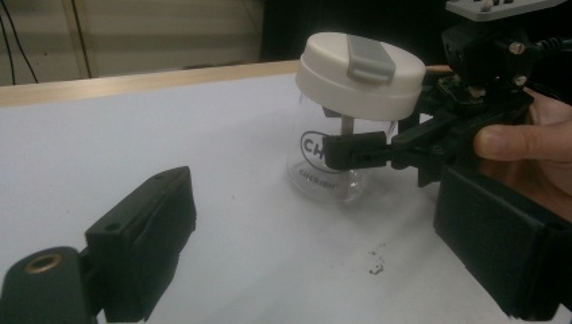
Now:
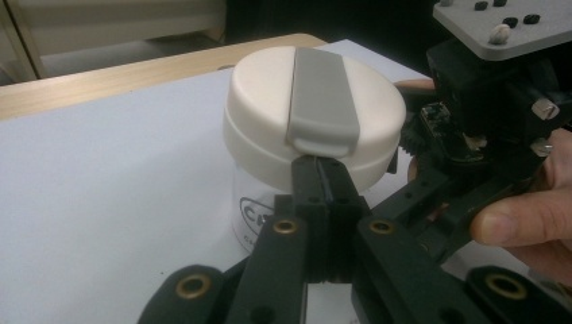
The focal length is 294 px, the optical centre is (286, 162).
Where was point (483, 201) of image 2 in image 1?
[480, 122]
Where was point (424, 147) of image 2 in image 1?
[440, 105]
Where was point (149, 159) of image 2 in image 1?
[217, 128]
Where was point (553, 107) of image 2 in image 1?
[521, 44]
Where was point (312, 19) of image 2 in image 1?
hidden
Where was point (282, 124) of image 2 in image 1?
[346, 62]
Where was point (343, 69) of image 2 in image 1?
[381, 44]
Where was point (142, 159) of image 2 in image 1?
[212, 128]
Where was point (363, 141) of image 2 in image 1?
[397, 75]
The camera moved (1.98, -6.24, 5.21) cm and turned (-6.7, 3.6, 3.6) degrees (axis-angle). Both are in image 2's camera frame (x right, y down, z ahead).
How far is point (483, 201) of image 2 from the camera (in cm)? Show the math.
Match in image 1: (480, 122)
Lens distortion: small
Without the rotation = (480, 122) rotated by (6.7, -3.6, -3.6) degrees = (455, 77)
Disparity in y = 77 - 201 = -124 px
Pixels from centre = 77 - 162 = -85 px
Depth = (focal length × move down - pixels from centre × move ahead) / disparity = (294 × (-6.24) - (-85) × 5.21) / (-124) = (-1834.56 - (-442.85)) / (-124) = -1391.71 / (-124) = 11.2 cm
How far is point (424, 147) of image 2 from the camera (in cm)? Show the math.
Match in image 1: (440, 105)
Lens distortion: small
Without the rotation = (440, 105) rotated by (6.7, -3.6, -3.6) degrees = (417, 62)
Disparity in y = 62 - 147 = -85 px
Pixels from centre = 62 - 162 = -100 px
Depth = (focal length × move down - pixels from centre × move ahead) / disparity = (294 × (-6.24) - (-100) × 5.21) / (-85) = (-1834.56 - (-521)) / (-85) = -1313.56 / (-85) = 15.5 cm
